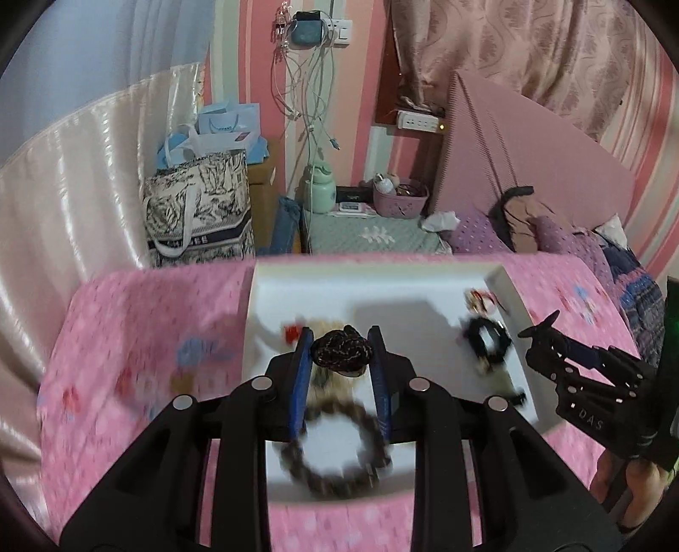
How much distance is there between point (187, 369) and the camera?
8.09 inches

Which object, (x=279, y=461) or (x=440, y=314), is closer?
(x=279, y=461)

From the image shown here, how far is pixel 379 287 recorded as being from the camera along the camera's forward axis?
0.318m

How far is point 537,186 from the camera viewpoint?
2.873 feet

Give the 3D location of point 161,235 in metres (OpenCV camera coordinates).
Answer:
(-0.379, -0.077, 0.464)

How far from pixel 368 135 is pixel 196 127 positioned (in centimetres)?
58.6

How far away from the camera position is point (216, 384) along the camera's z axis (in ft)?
0.704

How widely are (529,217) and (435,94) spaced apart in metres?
0.597

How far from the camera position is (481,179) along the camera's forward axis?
832 millimetres

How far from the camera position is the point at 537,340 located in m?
0.175

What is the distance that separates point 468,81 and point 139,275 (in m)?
1.002

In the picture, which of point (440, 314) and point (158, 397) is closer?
point (158, 397)

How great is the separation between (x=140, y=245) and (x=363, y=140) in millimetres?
768

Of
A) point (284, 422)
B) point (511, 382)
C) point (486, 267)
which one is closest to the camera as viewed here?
point (284, 422)

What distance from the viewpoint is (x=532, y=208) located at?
0.849 metres

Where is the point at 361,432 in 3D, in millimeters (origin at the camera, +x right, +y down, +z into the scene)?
(20, 144, 202)

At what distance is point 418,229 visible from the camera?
2.978 ft
